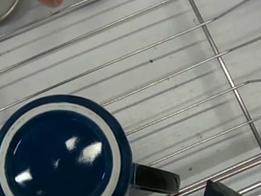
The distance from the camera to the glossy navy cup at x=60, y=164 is 8.1 inches.
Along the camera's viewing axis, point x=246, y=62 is 13.4 inches out.
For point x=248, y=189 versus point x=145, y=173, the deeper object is point x=248, y=189.
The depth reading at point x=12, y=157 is 8.1 inches.
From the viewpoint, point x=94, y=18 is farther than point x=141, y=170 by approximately 4.9 inches.
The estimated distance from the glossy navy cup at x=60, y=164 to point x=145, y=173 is 2.1 inches.
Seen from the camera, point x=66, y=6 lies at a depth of 13.6 inches.
